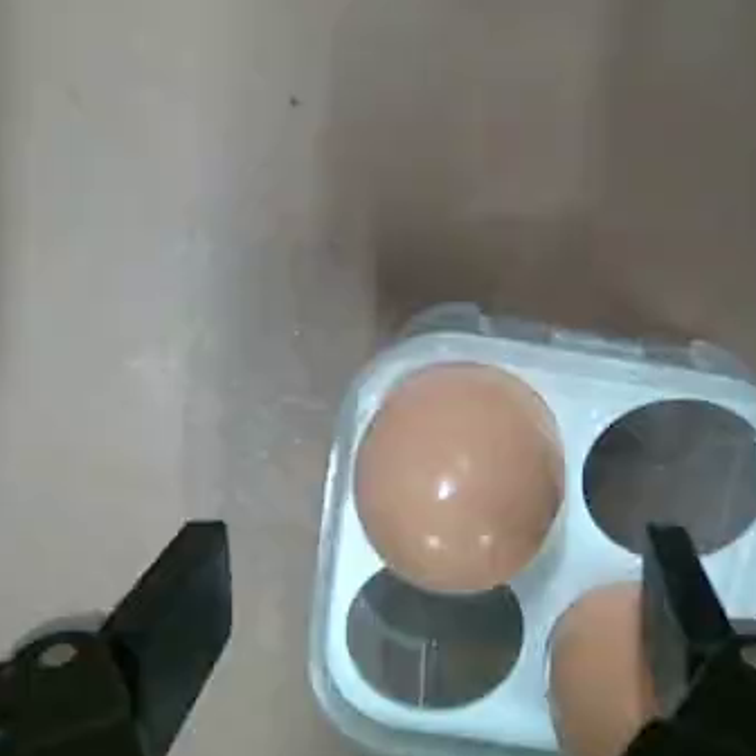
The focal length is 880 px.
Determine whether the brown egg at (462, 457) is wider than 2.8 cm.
yes
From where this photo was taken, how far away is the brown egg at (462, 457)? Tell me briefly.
Depth: 16.6 cm.
